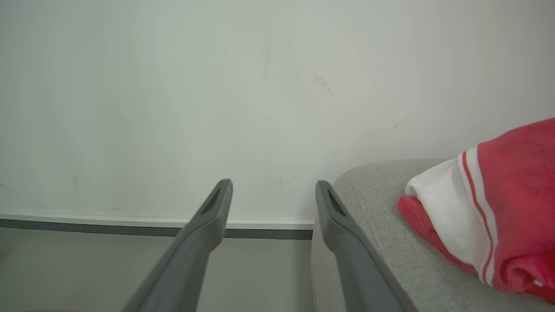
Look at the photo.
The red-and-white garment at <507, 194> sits 138 millimeters from the camera.
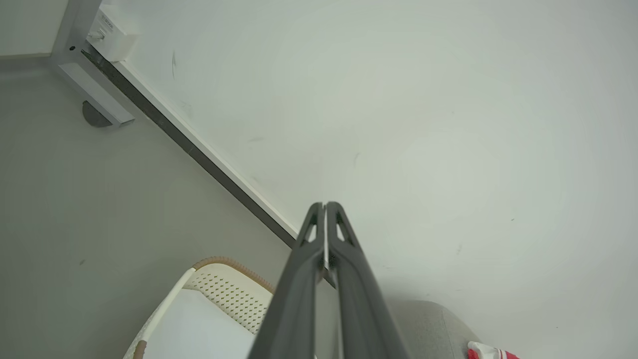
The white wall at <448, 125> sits 556 millimeters from the camera.
